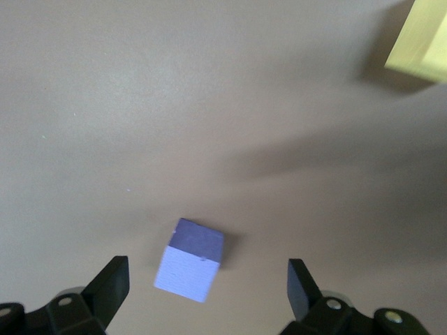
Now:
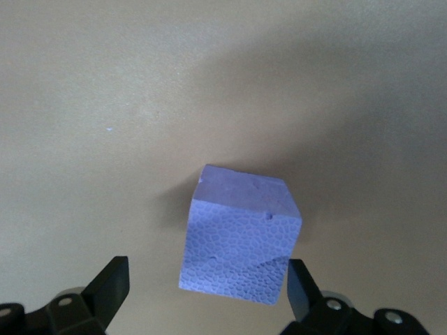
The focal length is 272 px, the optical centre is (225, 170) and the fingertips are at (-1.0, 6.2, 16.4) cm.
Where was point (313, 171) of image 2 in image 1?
[240, 230]
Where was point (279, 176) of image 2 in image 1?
[221, 230]
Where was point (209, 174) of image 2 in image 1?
[180, 227]
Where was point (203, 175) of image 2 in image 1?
[177, 227]
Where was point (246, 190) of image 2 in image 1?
[198, 240]
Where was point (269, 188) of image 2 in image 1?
[211, 239]
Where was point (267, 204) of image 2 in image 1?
[205, 251]
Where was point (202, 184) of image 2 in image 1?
[174, 234]
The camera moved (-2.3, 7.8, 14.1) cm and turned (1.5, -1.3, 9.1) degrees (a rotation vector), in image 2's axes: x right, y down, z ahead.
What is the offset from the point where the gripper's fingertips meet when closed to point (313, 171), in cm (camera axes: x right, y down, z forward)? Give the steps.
Same point in image 1: (240, 230)
Lens distortion: small
With the camera's turn undone = (240, 230) rotated by (-1.5, 1.3, -9.1) degrees = (256, 234)
Disparity in y = 234 - 171 = 63 px
Pixels from centre = 234 - 170 = 64 px
Depth = (focal length · move down - pixels from centre · move ahead) / disparity = (272 · 7.8 - 64 · 14.1) / 63 = (2121.6 - 902.4) / 63 = 1219.2 / 63 = 19.4 cm
Right of the camera = (x - centre x) · depth / focal length = (313 - 225) · 19.4 / 272 = 6.3 cm
Down from the camera = (y - centre y) · depth / focal length = (171 - 170) · 19.4 / 272 = 0.1 cm
From the fingertips = (right, down, depth) - fingertips = (6.3, 0.1, 19.4) - (-1.0, 6.2, 16.4) = (7.3, -6.1, 3.0) cm
Would the fingertips close on that exact spot? no
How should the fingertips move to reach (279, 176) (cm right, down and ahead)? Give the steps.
Same point in image 1: (221, 230)
Lens distortion: small
With the camera's turn undone = (221, 230) rotated by (-1.5, 1.3, -9.1) degrees = (237, 237)
Disparity in y = 237 - 176 = 61 px
Pixels from centre = 237 - 170 = 67 px
Depth = (focal length · move down - pixels from centre · move ahead) / disparity = (272 · 7.8 - 67 · 14.1) / 61 = (2121.6 - 944.7) / 61 = 1176.9 / 61 = 19.3 cm
Right of the camera = (x - centre x) · depth / focal length = (279 - 225) · 19.3 / 272 = 3.8 cm
Down from the camera = (y - centre y) · depth / focal length = (176 - 170) · 19.3 / 272 = 0.4 cm
From the fingertips = (right, down, depth) - fingertips = (3.8, 0.4, 19.3) - (-1.0, 6.2, 16.4) = (4.8, -5.8, 2.9) cm
Would the fingertips close on that exact spot? no
